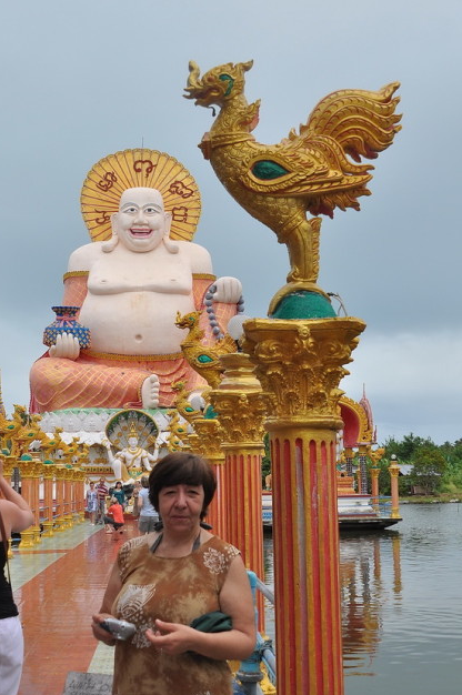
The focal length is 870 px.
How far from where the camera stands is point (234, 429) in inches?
286

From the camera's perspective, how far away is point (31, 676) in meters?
7.15

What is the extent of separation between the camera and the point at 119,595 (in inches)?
104

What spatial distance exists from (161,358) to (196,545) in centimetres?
3646

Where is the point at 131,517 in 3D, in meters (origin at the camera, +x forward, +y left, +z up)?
(31.00, 3.56, -6.09)

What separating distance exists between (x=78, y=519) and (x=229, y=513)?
2715 cm

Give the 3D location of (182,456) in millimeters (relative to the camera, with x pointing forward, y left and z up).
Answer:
(2647, 148, -333)

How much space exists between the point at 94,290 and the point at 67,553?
21125 mm

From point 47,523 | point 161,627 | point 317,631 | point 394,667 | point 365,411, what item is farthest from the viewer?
point 365,411

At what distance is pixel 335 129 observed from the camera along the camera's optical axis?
4486 mm

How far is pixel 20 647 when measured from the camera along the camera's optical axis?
3.90 metres

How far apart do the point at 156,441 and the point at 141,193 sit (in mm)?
11389

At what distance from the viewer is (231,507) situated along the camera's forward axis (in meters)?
7.47

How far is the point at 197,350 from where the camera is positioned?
10680 mm

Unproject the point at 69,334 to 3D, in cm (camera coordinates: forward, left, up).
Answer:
(3798, 710, 56)

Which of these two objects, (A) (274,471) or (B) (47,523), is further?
(B) (47,523)

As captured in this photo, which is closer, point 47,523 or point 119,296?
point 47,523

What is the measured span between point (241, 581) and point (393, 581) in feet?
53.1

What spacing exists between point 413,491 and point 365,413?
99.5ft

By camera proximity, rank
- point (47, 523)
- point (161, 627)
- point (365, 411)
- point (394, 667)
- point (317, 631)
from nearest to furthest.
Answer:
point (161, 627), point (317, 631), point (394, 667), point (47, 523), point (365, 411)

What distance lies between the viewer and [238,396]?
706 cm

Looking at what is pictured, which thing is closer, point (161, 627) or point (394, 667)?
point (161, 627)

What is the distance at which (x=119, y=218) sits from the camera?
127 feet
